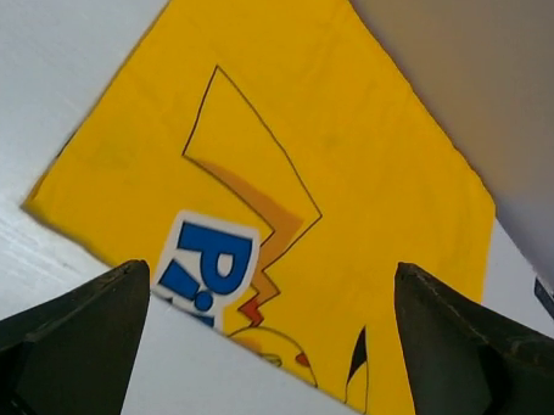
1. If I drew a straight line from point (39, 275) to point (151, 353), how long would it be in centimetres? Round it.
9 cm
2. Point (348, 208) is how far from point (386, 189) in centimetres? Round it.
7 cm
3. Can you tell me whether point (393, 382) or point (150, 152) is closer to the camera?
point (150, 152)
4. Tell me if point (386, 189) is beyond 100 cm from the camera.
no
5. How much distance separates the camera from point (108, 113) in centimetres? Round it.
34 cm
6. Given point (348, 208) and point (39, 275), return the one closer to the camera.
point (39, 275)
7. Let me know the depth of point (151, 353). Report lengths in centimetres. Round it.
34 cm
